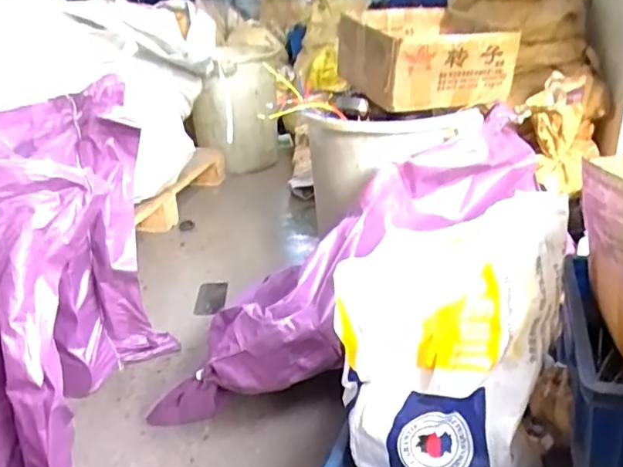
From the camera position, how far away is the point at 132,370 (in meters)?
1.21

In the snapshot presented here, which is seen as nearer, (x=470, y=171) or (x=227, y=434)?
(x=227, y=434)

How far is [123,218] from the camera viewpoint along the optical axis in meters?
1.10

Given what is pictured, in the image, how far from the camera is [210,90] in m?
2.03

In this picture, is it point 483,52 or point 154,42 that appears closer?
point 483,52

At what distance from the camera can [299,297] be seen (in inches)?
37.66

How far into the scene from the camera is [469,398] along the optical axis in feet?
2.26

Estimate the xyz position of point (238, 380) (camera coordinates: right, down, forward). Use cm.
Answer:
(-12.2, 24.7, 97.1)

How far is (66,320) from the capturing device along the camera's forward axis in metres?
1.08

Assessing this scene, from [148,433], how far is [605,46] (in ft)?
5.30

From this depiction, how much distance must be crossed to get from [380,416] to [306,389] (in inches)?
13.21

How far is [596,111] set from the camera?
1638mm

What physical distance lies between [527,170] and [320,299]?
0.57m

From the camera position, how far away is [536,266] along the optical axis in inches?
26.05

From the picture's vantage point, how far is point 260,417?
108.1cm

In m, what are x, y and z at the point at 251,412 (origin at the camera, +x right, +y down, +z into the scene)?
(-0.113, 0.336, 1.082)

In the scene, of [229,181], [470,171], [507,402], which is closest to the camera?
[507,402]

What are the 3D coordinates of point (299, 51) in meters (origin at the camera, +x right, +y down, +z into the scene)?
(-0.060, -0.888, 2.790)

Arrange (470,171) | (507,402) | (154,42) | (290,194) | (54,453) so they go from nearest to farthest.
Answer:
1. (507,402)
2. (54,453)
3. (470,171)
4. (154,42)
5. (290,194)

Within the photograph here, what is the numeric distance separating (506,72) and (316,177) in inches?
18.64

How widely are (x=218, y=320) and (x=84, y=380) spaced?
1.075 ft

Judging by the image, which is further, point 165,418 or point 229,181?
point 229,181

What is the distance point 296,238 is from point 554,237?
1.22 metres
